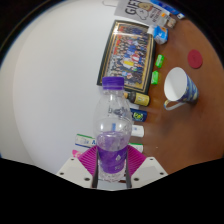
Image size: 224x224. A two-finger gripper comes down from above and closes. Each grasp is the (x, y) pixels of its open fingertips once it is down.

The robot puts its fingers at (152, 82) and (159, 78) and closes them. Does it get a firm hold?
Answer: Yes

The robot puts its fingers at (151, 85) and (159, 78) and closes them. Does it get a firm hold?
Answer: Yes

